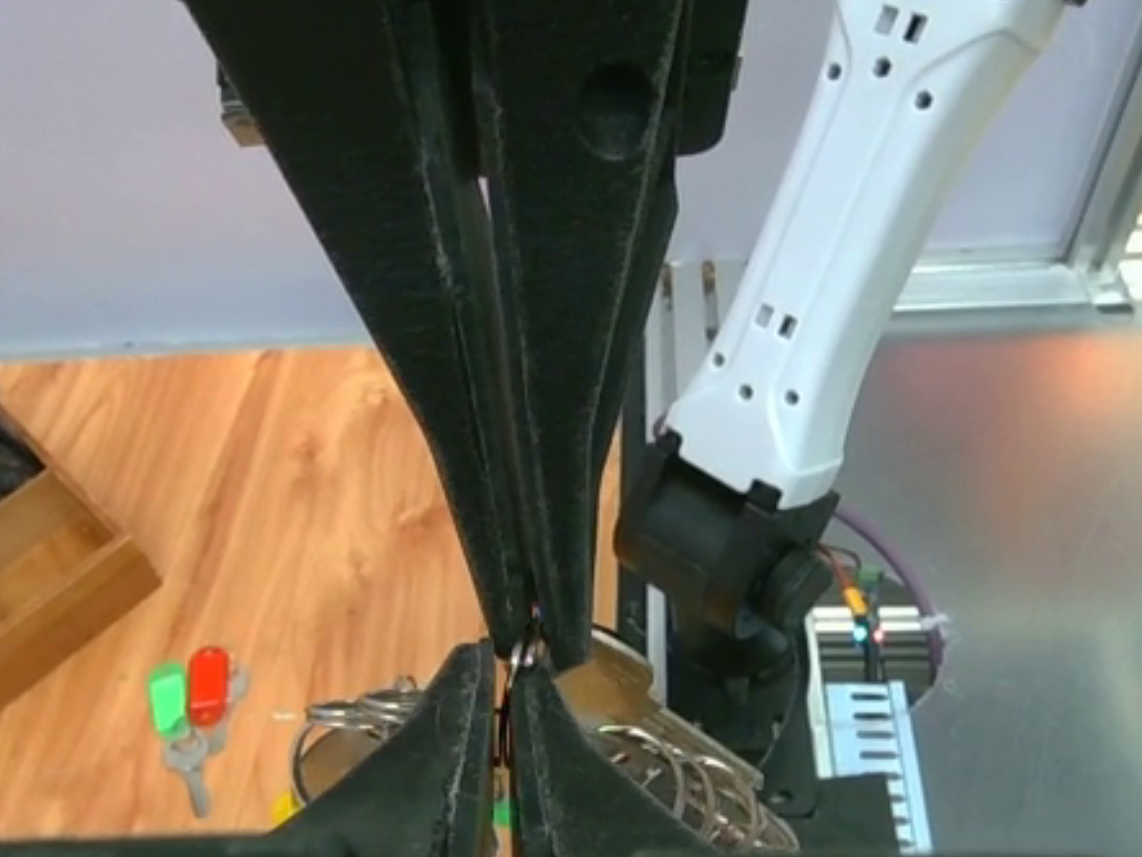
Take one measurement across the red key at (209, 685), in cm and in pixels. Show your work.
Physical size ≈ 4.7 cm
Edges: (209, 647), (209, 727)
Apparent size = 727 − 647 = 80 px
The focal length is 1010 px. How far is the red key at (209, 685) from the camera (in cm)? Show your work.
Distance = focal length × physical size / apparent size = 1010 × 4.7 / 80 = 59.3 cm
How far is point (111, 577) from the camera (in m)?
0.580
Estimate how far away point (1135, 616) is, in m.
0.517
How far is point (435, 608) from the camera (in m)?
0.575
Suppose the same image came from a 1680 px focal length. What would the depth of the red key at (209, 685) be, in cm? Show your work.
Distance = focal length × physical size / apparent size = 1680 × 4.7 / 80 = 98.7 cm
